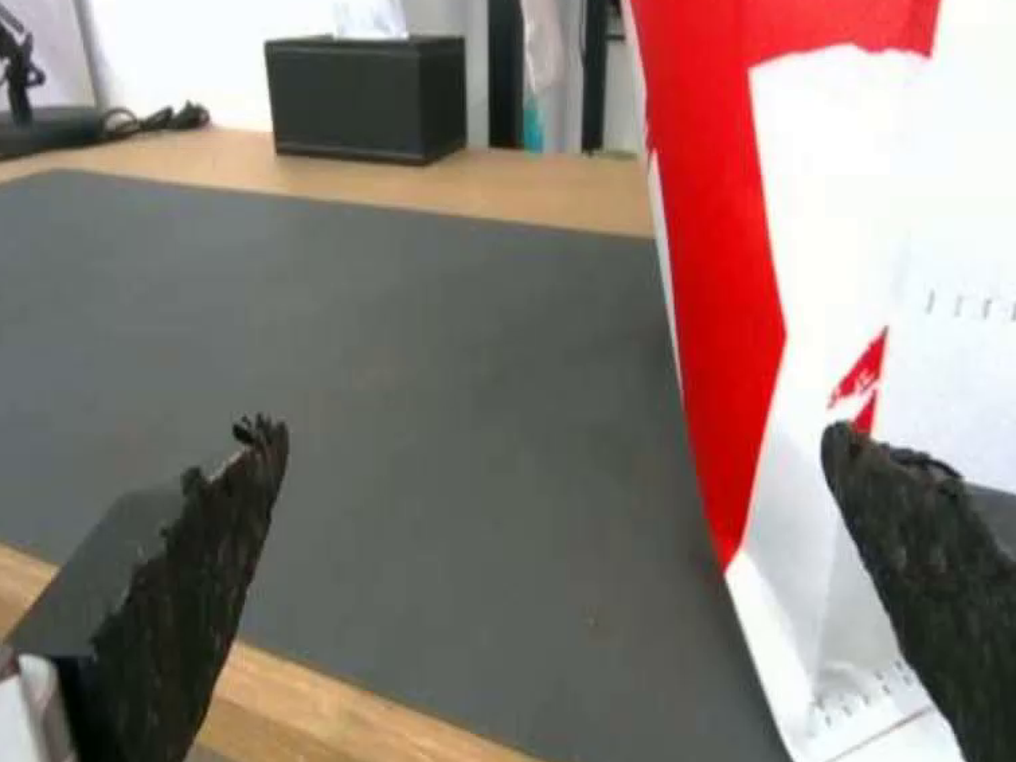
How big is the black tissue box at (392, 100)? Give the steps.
True size: about 22.9 cm
Endpoints: (270, 100), (465, 100)
Size in the image = 465 - 270 = 195 px
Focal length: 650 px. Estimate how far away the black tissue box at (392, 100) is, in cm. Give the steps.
Distance from the camera = focal length * true size / size in the image = 650 * 22.9 / 195 = 76.3 cm
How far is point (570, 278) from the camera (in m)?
0.461
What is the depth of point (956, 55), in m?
0.145
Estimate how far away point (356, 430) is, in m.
0.316
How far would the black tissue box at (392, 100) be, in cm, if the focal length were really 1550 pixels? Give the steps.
Distance from the camera = focal length * true size / size in the image = 1550 * 22.9 / 195 = 182.0 cm
